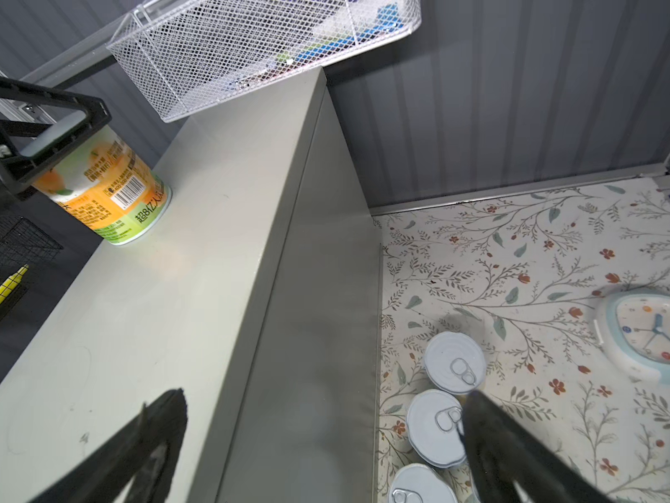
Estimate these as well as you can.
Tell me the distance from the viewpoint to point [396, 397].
43.3 cm or so.
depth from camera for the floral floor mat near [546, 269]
Approximately 46.2 cm.
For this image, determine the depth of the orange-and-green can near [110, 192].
Looks like 22.6 cm.
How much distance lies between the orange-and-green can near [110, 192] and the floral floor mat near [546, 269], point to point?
Best guess: 57.6 cm.
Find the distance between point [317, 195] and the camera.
27.7 cm.
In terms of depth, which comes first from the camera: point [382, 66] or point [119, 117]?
That would be point [382, 66].
